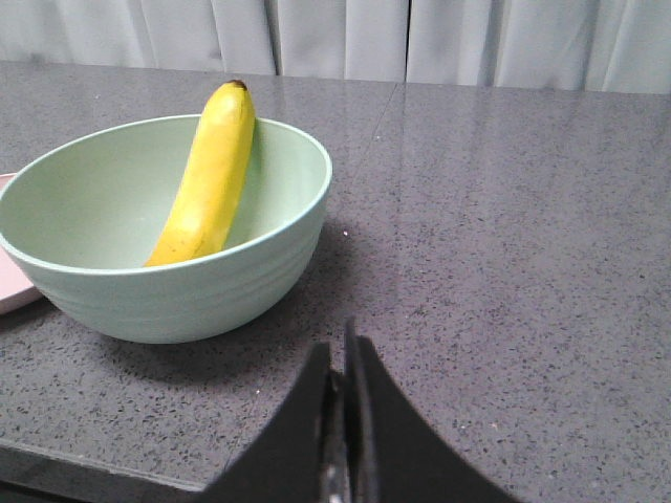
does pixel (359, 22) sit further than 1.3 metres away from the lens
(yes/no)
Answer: No
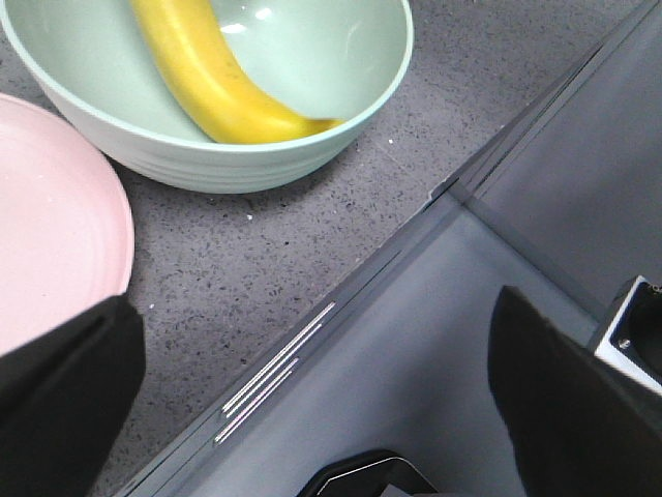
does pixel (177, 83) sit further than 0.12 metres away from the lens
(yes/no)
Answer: Yes
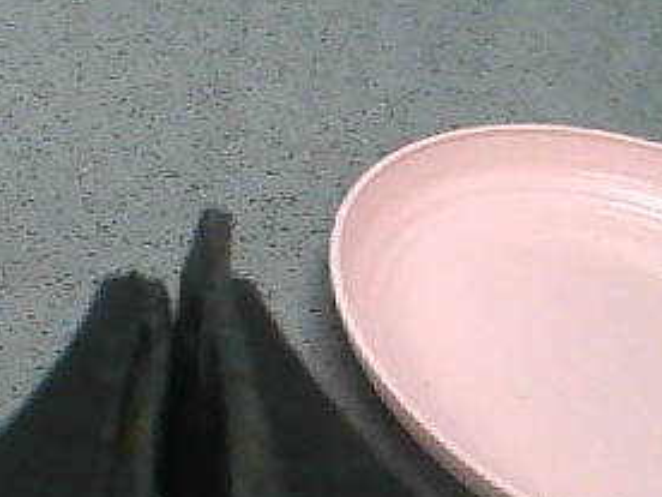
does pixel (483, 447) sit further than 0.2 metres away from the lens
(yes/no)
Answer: Yes
